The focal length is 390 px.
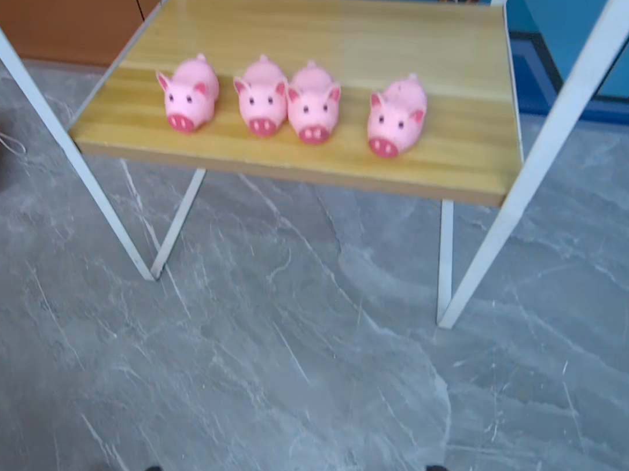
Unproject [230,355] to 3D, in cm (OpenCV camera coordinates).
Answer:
(-7.6, 10.0, 33.8)

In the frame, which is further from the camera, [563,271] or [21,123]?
[21,123]

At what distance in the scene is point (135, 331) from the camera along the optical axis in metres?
0.351

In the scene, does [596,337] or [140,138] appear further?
[596,337]

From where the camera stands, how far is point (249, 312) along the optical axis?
0.361 meters

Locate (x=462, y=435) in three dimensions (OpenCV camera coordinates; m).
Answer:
(0.115, 0.147, 0.300)

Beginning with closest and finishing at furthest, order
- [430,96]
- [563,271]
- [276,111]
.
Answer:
[276,111], [430,96], [563,271]

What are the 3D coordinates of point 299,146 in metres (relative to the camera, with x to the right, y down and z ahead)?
(-0.010, -0.050, 0.246)

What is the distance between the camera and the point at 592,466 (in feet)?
0.944

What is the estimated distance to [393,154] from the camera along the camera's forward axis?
0.233m

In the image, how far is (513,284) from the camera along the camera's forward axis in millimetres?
376

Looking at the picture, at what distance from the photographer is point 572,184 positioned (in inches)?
17.55

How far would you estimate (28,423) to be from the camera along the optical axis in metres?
0.304

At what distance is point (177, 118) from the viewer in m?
0.245

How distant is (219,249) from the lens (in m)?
0.403

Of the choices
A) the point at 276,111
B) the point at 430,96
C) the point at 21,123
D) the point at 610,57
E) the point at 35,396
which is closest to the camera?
the point at 610,57

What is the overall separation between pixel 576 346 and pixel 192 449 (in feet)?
1.091

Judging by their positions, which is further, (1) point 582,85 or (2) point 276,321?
(2) point 276,321

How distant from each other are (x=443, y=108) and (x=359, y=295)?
0.173 metres

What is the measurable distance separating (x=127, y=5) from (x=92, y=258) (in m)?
0.356

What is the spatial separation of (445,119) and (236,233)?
23.8cm

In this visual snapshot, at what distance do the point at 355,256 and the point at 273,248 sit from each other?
0.276 feet

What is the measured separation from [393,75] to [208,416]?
28.4 centimetres
